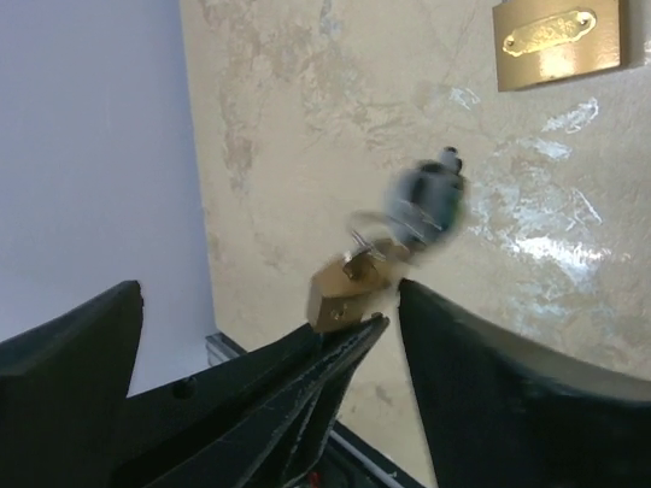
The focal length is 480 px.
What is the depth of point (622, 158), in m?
0.249
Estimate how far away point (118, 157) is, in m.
0.713
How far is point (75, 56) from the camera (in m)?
0.661
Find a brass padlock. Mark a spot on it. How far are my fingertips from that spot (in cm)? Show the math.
Where the fingertips would meet: at (270, 291), depth ≈ 14.9 cm
Brass padlock: at (561, 30), depth ≈ 24.6 cm
Ahead = object depth - fingertip depth = 24.6 - 14.9 = 9.7 cm
Right of the fingertips ≈ 15.2 cm
Down from the fingertips ≈ -12.5 cm
Distance = √(ahead² + right² + down²) = √(9.7² + 15.2² + (-12.5)²) = 21.9 cm
